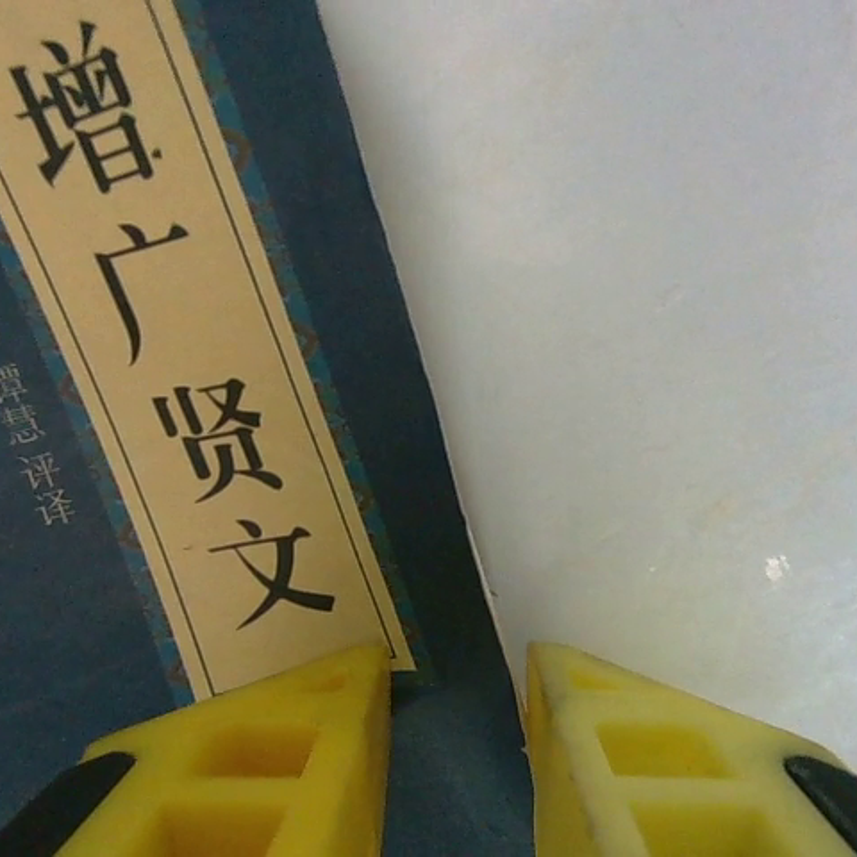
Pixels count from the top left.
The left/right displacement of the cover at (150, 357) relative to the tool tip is 3.4 cm left.
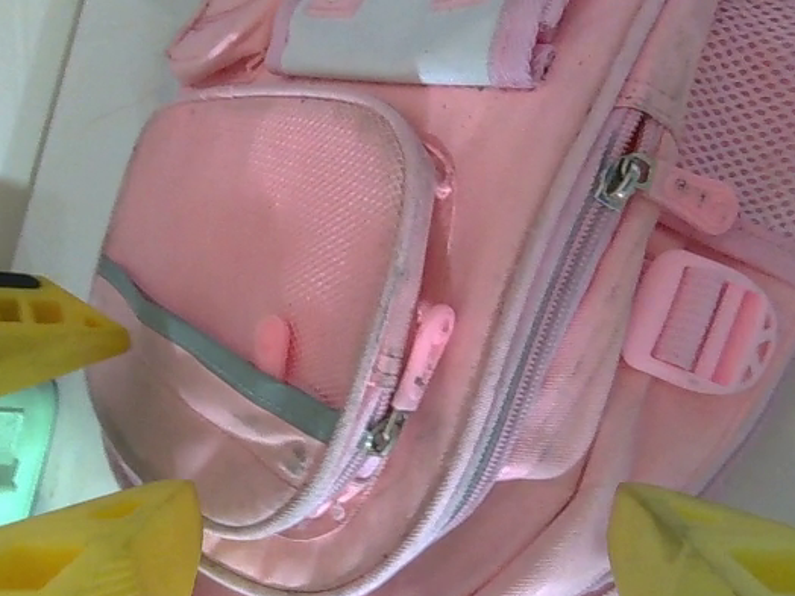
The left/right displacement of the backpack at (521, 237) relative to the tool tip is 2.9 cm right.
